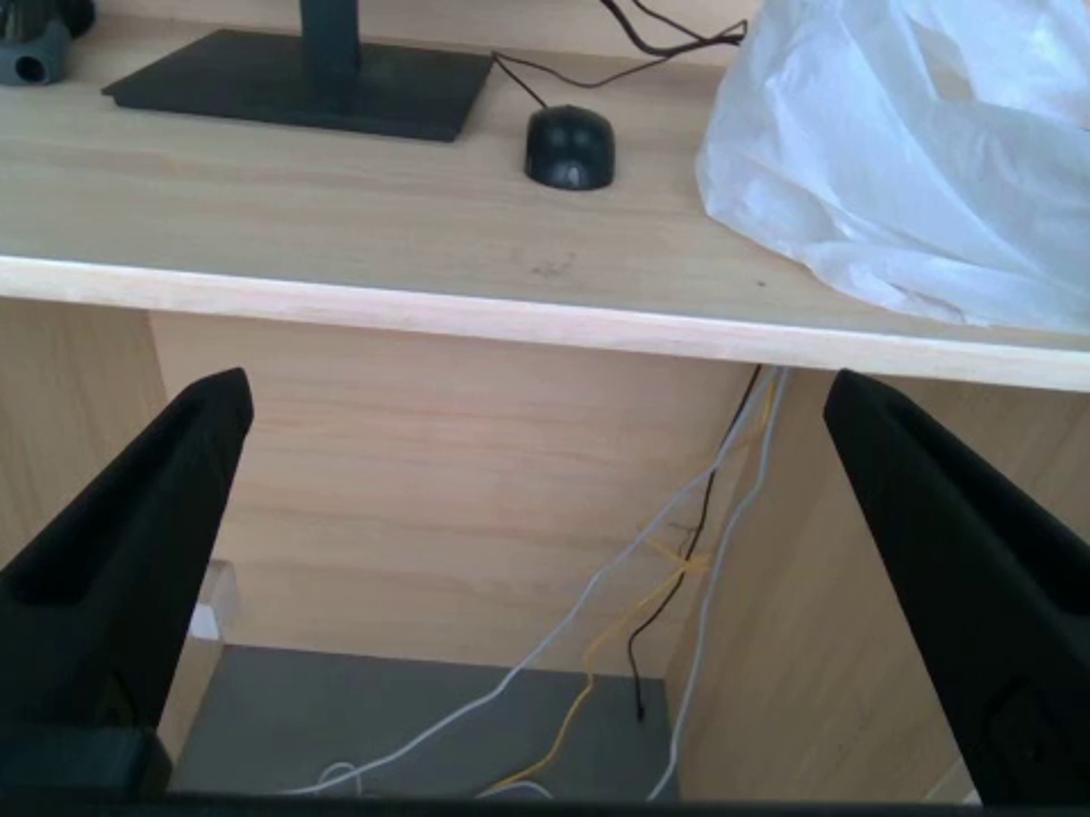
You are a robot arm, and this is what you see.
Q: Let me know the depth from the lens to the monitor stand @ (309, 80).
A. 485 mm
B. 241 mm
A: A
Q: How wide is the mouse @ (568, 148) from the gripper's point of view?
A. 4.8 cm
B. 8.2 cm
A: A
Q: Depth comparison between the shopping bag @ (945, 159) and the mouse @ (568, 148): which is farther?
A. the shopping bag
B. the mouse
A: B
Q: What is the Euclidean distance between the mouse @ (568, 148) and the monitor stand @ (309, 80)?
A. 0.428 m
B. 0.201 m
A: B
